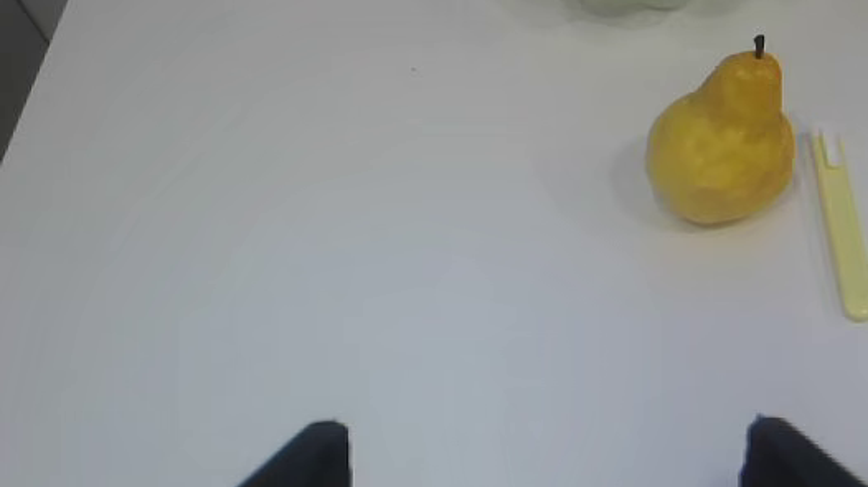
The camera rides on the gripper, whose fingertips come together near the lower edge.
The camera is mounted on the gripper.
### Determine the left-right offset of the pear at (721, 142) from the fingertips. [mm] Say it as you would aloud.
right: eighty-nine millimetres

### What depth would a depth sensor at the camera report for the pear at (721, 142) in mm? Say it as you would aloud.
three hundred ninety-four millimetres

